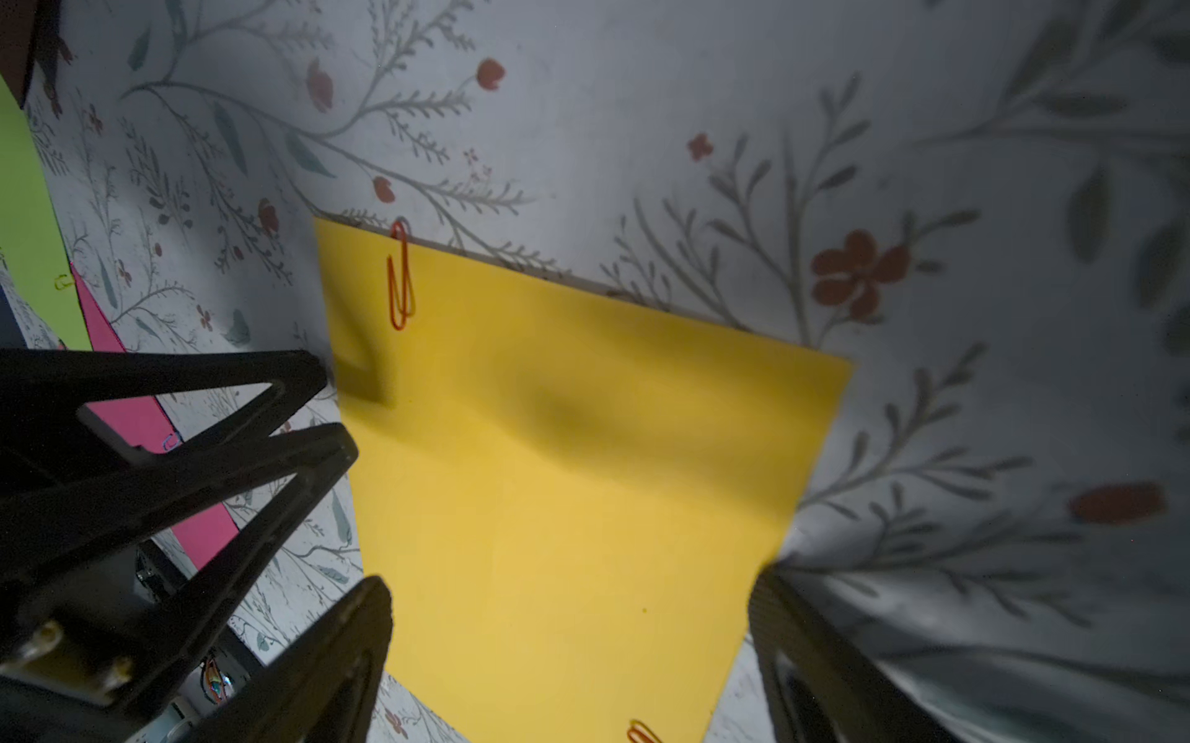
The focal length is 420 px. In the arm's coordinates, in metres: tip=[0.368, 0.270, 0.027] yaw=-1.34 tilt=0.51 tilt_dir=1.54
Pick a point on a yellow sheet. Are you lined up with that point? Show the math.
Yellow sheet: at (589, 439)
Spot straight below the gripper: (614, 544)
Error right in the image ≈ -0.008 m
Error up in the image ≈ 0.029 m
Image right, in the arm's axes = (cos(yaw), sin(yaw)) = (cos(-1.34), sin(-1.34)) = (0.229, -0.973)
Image up, in the arm's axes = (-sin(yaw), cos(yaw)) = (0.973, 0.229)
Move = error right × image right + error up × image up = -0.008 × (0.229, -0.973) + 0.029 × (0.973, 0.229) = (0.026, 0.014) m
Target = tip + move = (0.368, 0.270) + (0.026, 0.014) = (0.394, 0.284) m
Length of the move = √(0.026² + 0.014²) = 0.030 m
Lined up (within 0.02 m)? 0.030 ≥ 0.02, so no
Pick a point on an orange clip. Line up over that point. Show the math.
Orange clip: at (403, 305)
Spot straight below the gripper: (614, 544)
Error right in the image ≈ -0.068 m
Error up in the image ≈ 0.054 m
Image right, in the arm's axes = (cos(yaw), sin(yaw)) = (cos(-1.34), sin(-1.34)) = (0.229, -0.973)
Image up, in the arm's axes = (-sin(yaw), cos(yaw)) = (0.973, 0.229)
Move = error right × image right + error up × image up = -0.068 × (0.229, -0.973) + 0.054 × (0.973, 0.229) = (0.037, 0.079) m
Target = tip + move = (0.368, 0.270) + (0.037, 0.079) = (0.405, 0.349) m
Length of the move = √(0.037² + 0.079²) = 0.087 m
Already lined up (within 0.02 m)? 0.087 ≥ 0.02, so no
